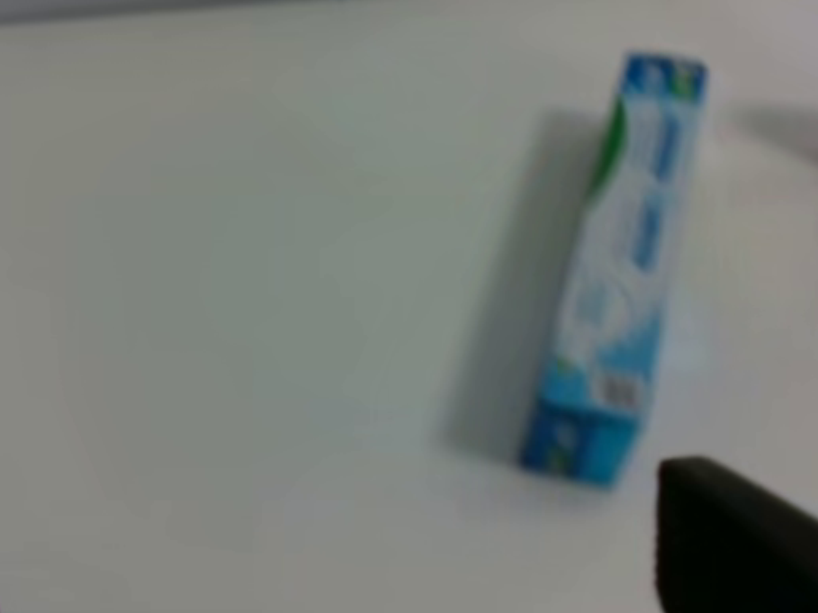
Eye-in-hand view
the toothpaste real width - 4 cm
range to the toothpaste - 40 cm
